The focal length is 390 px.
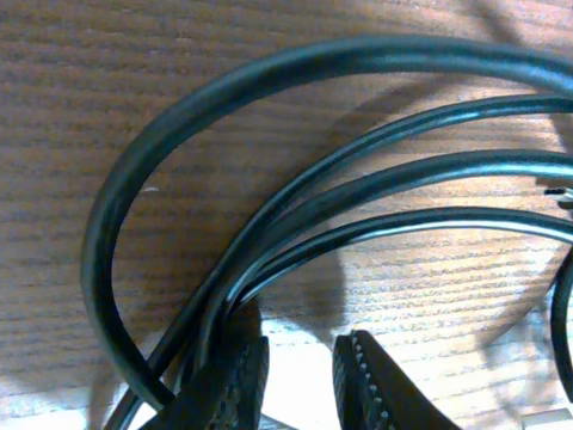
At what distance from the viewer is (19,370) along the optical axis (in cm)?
8.3

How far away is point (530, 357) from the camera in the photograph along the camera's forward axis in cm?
13.4

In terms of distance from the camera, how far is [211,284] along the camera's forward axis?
8.8 cm

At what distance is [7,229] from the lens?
7.5cm

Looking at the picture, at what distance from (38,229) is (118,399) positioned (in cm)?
4.4

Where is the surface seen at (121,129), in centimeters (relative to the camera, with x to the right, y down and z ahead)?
(-3.2, -1.7, 7.7)

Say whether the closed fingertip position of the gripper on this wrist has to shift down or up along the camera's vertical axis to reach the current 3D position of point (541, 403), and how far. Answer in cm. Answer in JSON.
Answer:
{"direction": "down", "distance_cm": 3.8}

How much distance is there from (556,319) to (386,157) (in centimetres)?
9.0

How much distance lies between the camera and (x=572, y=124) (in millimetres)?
110

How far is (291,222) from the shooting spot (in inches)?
3.33

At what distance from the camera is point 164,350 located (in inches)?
3.44

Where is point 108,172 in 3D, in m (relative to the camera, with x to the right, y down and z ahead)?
(-0.035, -0.008, 0.078)

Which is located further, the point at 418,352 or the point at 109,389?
the point at 418,352

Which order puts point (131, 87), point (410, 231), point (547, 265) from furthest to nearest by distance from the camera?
point (547, 265) > point (410, 231) > point (131, 87)

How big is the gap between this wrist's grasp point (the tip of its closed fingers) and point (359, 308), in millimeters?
22

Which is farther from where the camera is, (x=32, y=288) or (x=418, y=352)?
(x=418, y=352)

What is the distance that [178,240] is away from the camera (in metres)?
0.086

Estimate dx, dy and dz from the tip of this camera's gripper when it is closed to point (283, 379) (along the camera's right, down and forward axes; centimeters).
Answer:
(-0.3, 1.0, 0.9)

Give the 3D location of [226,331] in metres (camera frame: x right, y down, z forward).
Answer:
(-0.014, 0.028, 0.092)

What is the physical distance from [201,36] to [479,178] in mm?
80

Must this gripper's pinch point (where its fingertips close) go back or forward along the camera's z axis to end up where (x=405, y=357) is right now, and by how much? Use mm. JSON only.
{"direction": "forward", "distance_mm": 20}

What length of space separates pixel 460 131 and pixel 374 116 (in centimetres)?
2.6

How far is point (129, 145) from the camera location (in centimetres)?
7.8

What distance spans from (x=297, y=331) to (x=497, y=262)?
0.215 feet

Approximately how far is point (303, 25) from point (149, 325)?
2.92 inches

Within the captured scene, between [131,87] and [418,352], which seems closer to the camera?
[131,87]

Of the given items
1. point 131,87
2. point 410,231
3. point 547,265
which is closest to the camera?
point 131,87
